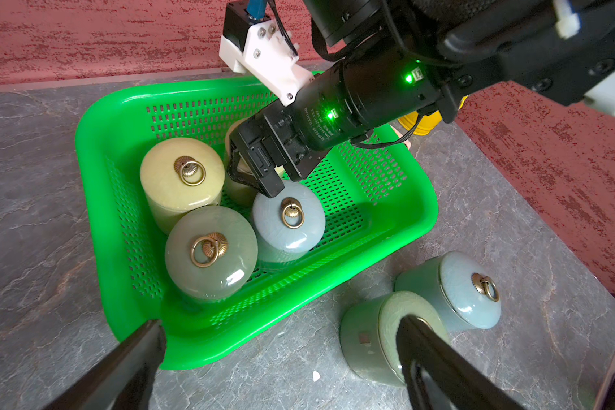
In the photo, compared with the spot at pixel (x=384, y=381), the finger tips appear higher.
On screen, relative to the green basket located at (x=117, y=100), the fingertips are lower.
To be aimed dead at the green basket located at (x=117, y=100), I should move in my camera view up.
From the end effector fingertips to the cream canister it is 17.7 cm.
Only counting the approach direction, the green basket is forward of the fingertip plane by 20.7 cm.
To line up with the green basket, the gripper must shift left.
